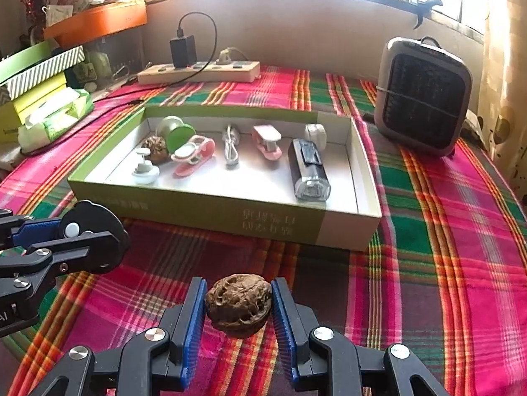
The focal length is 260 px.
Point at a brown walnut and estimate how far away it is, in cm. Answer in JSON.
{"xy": [238, 308], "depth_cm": 9.9}
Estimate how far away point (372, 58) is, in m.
0.429
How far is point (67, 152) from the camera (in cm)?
29.9
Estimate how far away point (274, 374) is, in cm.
11.9
